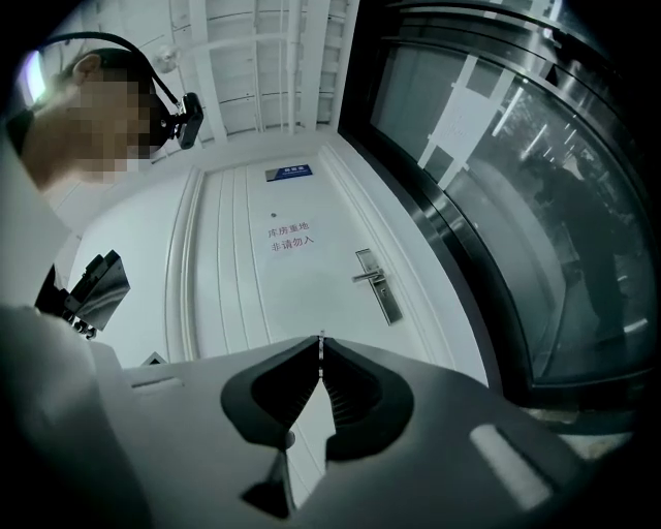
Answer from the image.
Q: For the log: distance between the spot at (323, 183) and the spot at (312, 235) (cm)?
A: 37.9 centimeters
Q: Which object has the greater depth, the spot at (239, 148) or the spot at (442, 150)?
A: The spot at (239, 148)
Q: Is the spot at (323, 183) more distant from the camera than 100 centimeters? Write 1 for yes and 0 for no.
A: 0
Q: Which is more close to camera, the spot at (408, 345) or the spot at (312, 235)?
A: The spot at (408, 345)
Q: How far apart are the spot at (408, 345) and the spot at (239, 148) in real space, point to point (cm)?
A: 159.5 centimeters
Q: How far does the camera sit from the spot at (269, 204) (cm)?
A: 73.7 centimeters
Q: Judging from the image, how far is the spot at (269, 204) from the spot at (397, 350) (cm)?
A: 86.6 centimeters
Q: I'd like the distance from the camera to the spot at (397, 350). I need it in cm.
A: 50.3 centimeters
